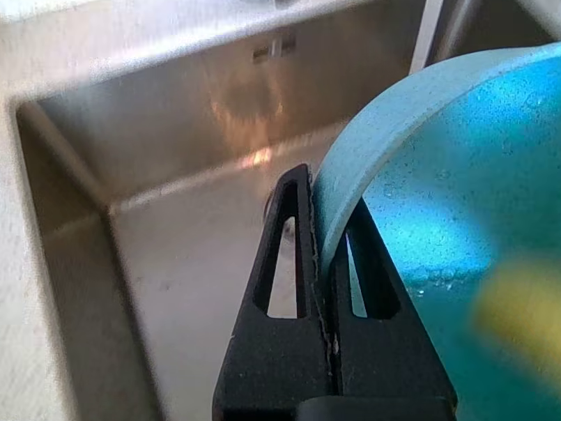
Q: I'd like the distance from the camera to point (65, 115). Give it in meters.
A: In this image, the depth of point (65, 115) is roughly 0.409 meters.
Q: Could you estimate how far point (56, 360) is from the camera? Give it in meters.
A: From the lens, point (56, 360) is about 0.286 meters away.
Q: I'd like the distance from the camera to point (507, 124). Give it in meters.
A: Looking through the camera, point (507, 124) is about 0.143 meters away.
Q: Tell me how far into the scene point (298, 120) sits, measured from the camera. Give it in meters.
A: Point (298, 120) lies at roughly 0.568 meters from the camera.
Q: What's the depth to point (49, 224)? Give it in meters.
A: Looking through the camera, point (49, 224) is about 0.351 meters away.
Q: What's the distance to point (28, 276) from the camera position? Give it in meters.
A: The scene depth at point (28, 276) is 0.307 meters.
